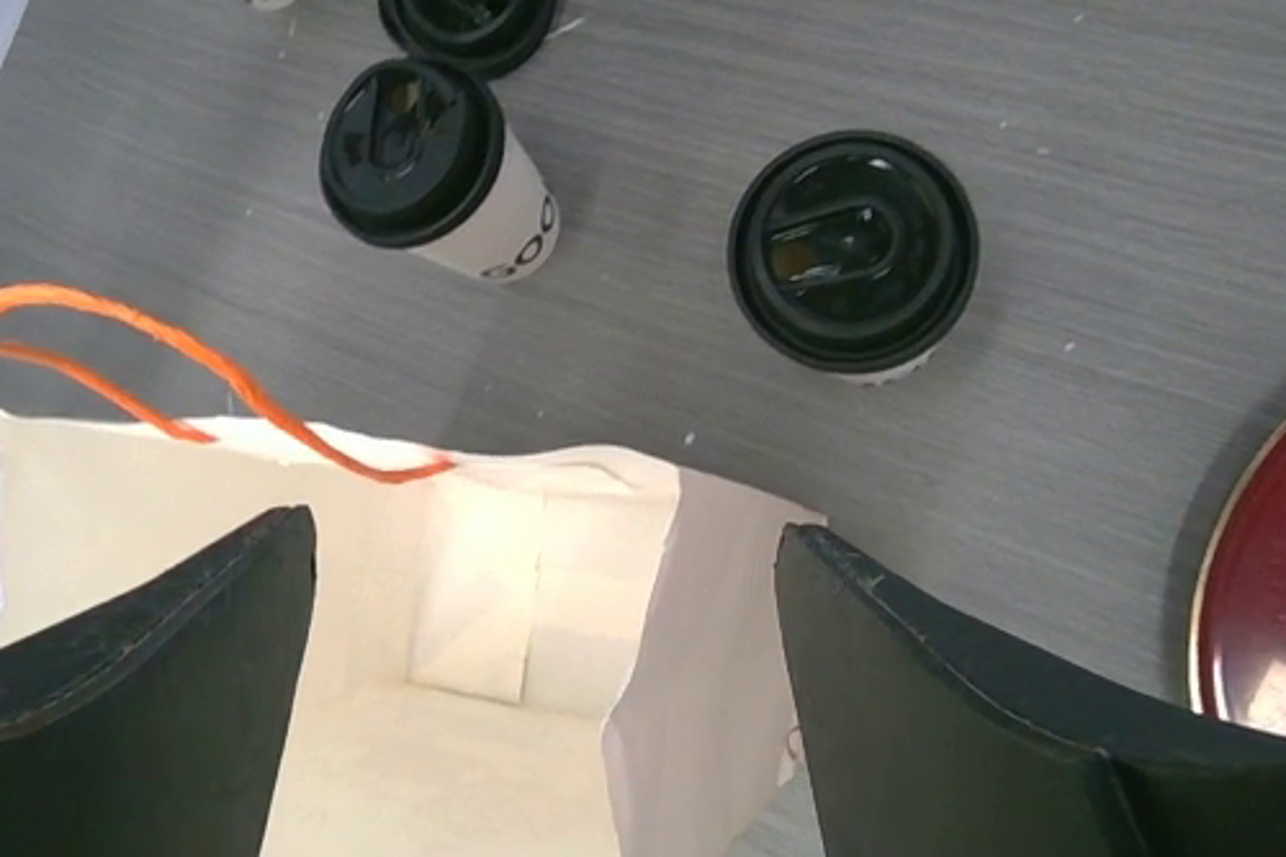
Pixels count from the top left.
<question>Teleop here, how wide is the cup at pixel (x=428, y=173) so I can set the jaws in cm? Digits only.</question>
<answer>7.9</answer>
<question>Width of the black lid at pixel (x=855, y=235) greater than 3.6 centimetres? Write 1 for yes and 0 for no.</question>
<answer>1</answer>
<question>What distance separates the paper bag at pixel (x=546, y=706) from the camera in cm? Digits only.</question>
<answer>50.0</answer>
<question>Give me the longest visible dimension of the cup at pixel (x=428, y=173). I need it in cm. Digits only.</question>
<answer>11.7</answer>
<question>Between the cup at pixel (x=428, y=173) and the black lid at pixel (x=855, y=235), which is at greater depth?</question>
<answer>cup</answer>
